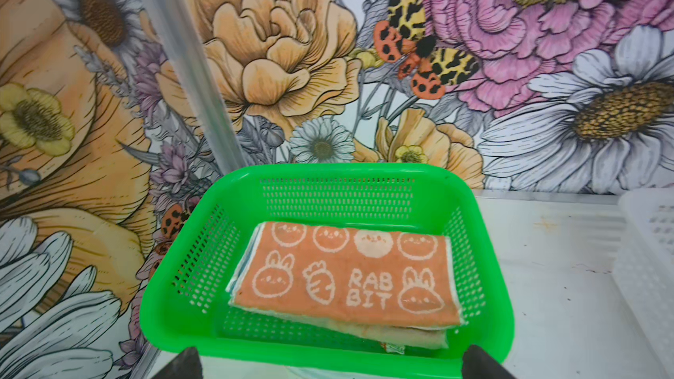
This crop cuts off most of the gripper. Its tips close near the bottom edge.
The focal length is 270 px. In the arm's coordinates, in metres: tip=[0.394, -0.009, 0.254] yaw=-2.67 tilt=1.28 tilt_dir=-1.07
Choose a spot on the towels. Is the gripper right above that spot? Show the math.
Towels: at (349, 278)
Spot straight below the gripper: below the picture
Error right in the picture ≈ 0.006 m
Error up in the picture ≈ 0.154 m
Picture right, in the arm's axes = (cos(yaw), sin(yaw)) = (cos(-2.67), sin(-2.67)) = (-0.891, -0.454)
Picture up, in the arm's axes = (-sin(yaw), cos(yaw)) = (0.454, -0.891)
Move = error right × picture right + error up × picture up = 0.006 × (-0.891, -0.454) + 0.154 × (0.454, -0.891) = (0.065, -0.140) m
Target = tip + move = (0.394, -0.009) + (0.065, -0.140) = (0.459, -0.149) m
Distance to move = √(0.065² + (-0.140)²) = 0.154 m
Lined up (within 0.02 m)? 0.154 ≥ 0.02, so no
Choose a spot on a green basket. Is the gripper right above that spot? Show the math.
Green basket: at (332, 170)
Spot straight below the gripper: below the picture
Error right in the picture ≈ -0.009 m
Error up in the picture ≈ 0.299 m
Picture right, in the arm's axes = (cos(yaw), sin(yaw)) = (cos(-2.67), sin(-2.67)) = (-0.891, -0.454)
Picture up, in the arm's axes = (-sin(yaw), cos(yaw)) = (0.454, -0.891)
Move = error right × picture right + error up × picture up = -0.009 × (-0.891, -0.454) + 0.299 × (0.454, -0.891) = (0.144, -0.262) m
Target = tip + move = (0.394, -0.009) + (0.144, -0.262) = (0.538, -0.271) m
Distance to move = √(0.144² + (-0.262)²) = 0.299 m
Lined up (within 0.02 m)? 0.299 ≥ 0.02, so no
